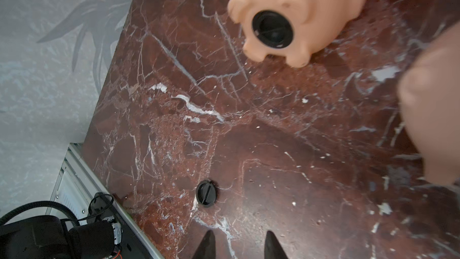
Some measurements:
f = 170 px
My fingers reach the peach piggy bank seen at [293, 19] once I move 4.6 centimetres to the right, 10.9 centimetres up and 11.4 centimetres forward.
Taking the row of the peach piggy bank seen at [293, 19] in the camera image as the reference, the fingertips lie below it.
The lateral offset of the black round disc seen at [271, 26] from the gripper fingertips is 3.1 centimetres to the right.
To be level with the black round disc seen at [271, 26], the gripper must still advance 13.5 centimetres.
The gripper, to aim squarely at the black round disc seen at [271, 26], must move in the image up.
